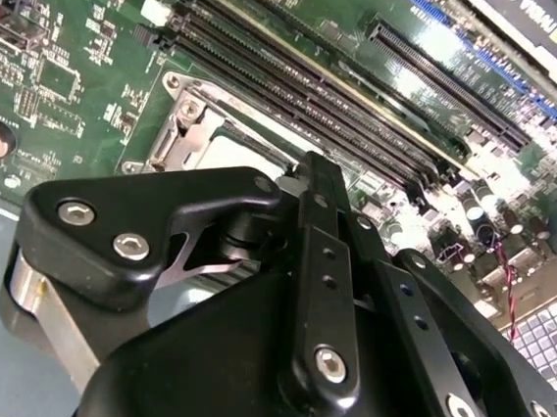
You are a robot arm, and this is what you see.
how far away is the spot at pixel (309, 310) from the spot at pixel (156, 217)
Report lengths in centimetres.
3.7 centimetres.

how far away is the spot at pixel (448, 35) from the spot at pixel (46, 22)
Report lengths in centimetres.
16.7 centimetres.

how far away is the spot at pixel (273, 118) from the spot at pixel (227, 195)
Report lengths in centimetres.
9.0 centimetres.

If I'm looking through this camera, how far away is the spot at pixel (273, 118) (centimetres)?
18.1 centimetres.

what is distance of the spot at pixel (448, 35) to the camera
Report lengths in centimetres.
15.3 centimetres.

